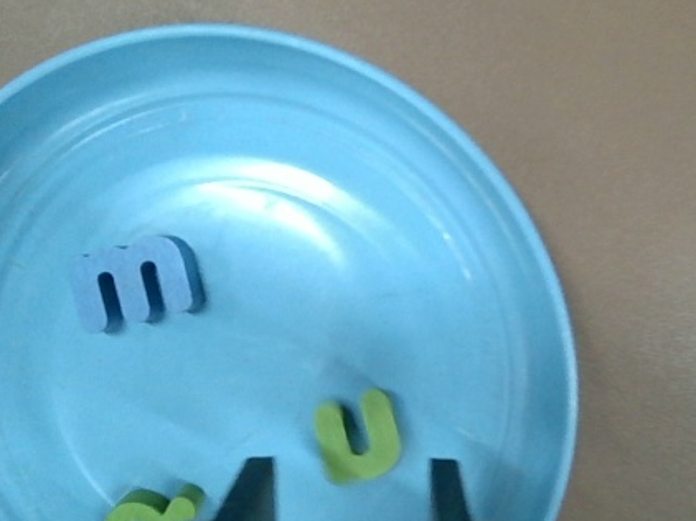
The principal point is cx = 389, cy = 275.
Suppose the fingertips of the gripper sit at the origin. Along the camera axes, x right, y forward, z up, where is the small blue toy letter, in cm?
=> (-6.0, 2.1, 6.2)
